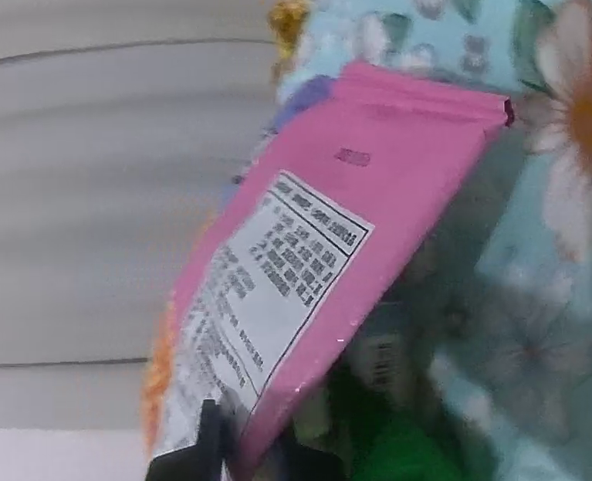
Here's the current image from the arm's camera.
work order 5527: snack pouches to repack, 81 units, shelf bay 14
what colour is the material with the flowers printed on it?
it's light blue.
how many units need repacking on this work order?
81 units
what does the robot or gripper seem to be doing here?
it seems to be picking up or moving a packet.
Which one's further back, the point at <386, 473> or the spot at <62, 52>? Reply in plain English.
The spot at <62, 52> is the farther one.
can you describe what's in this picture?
a pink packet with a white printed label is at the gripper, in front of a pale ribbed surface. to the right there's light blue material with a flower print, and something bright green sits near the bottom. the picture is a bit blurry, so the small print can't be read.
